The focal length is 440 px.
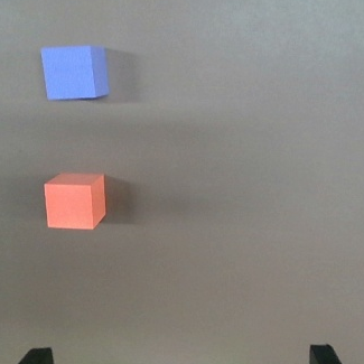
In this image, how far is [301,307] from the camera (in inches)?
25.55

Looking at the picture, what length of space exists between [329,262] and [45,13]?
0.521 metres

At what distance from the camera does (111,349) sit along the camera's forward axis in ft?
2.331

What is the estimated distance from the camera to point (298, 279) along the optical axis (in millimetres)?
637

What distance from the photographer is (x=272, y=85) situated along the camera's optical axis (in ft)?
1.859

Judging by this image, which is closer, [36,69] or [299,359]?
[36,69]

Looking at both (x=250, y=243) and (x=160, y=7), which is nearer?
(x=160, y=7)

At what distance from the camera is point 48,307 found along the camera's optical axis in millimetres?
701

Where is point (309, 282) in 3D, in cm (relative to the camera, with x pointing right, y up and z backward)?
(19.2, -15.2, -63.6)

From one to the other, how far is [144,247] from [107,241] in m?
0.056

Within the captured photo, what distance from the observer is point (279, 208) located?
61.1 cm

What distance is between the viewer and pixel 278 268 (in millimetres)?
635

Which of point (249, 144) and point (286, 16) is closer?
point (286, 16)

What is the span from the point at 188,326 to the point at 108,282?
14.5 cm

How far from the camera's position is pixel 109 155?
2.032ft

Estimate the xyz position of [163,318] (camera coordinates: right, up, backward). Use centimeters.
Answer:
(-2.9, -21.6, -68.2)

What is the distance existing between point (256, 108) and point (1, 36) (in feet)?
1.152
